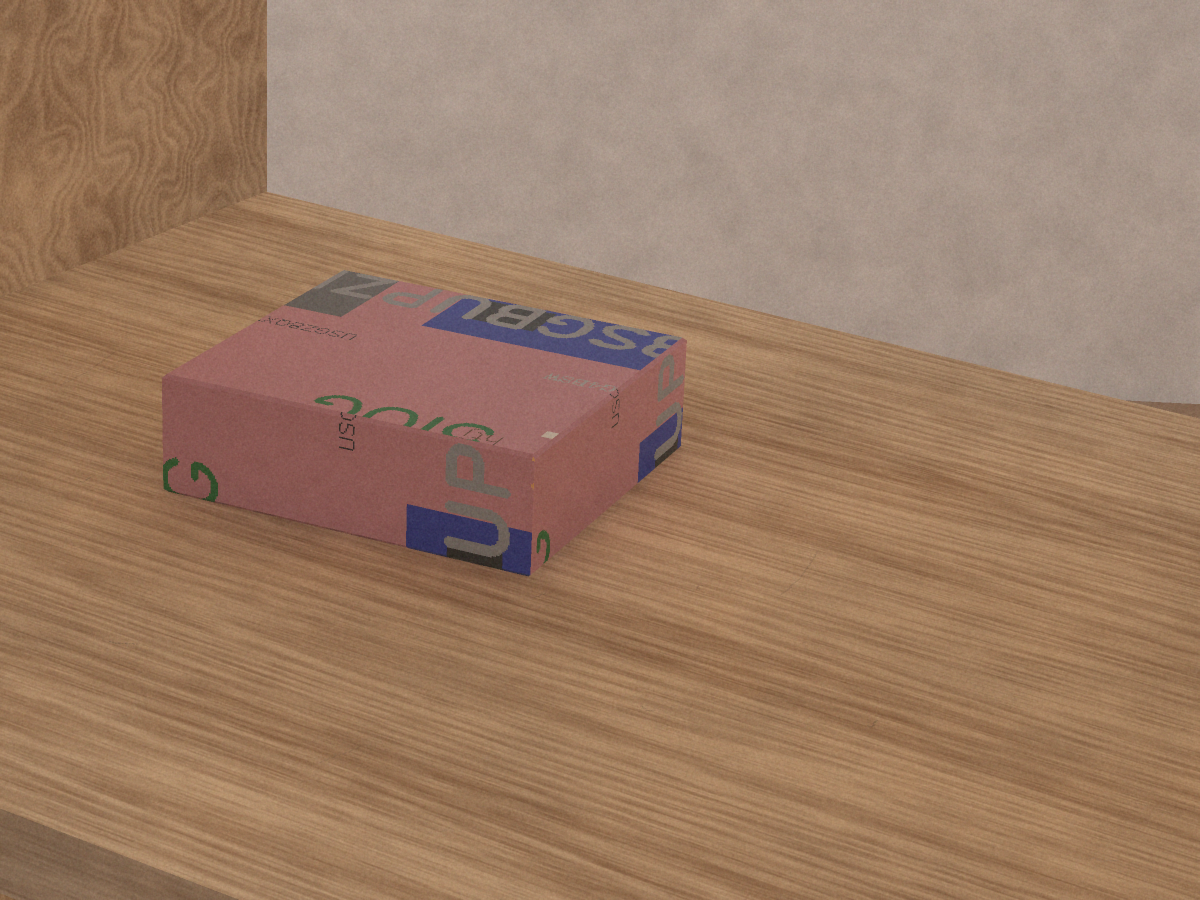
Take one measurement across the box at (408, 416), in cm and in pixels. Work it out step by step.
True size ≈ 10.7 cm
Edges: (173, 370), (655, 466)
Size in the image = √((655 - 173)² + (466 - 370)²) = 491 px
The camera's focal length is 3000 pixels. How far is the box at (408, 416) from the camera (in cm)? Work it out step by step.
Distance from the camera = focal length × true size / size in the image = 3000 × 10.7 / 491 = 65.4 cm
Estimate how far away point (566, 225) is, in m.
3.445
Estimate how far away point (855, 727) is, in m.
0.556
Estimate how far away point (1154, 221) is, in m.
3.425
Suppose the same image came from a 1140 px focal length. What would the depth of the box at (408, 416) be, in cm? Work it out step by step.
Distance from the camera = focal length × true size / size in the image = 1140 × 10.7 / 491 = 24.8 cm
